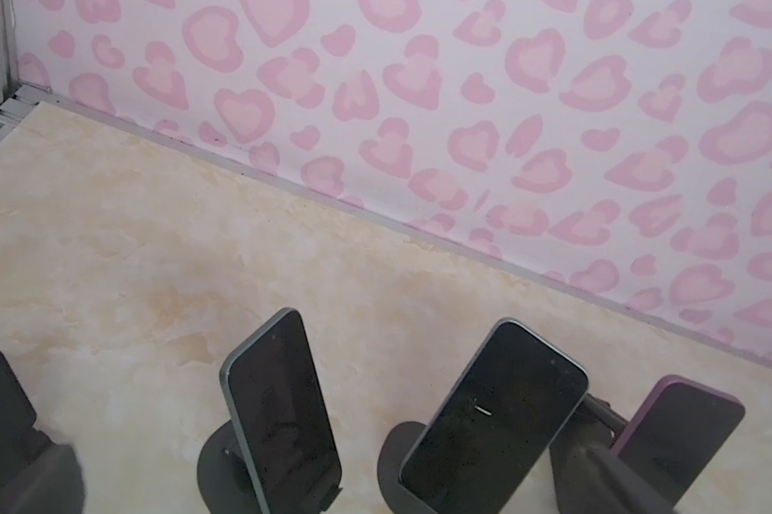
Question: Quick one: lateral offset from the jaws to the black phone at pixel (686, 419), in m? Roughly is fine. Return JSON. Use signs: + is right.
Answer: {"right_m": 0.29}

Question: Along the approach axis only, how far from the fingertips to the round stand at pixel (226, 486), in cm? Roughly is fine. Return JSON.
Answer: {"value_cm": 19}

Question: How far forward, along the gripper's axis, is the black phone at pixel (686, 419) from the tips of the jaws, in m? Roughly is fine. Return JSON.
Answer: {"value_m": 0.22}

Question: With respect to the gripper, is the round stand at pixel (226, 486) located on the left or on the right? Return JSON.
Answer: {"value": "left"}

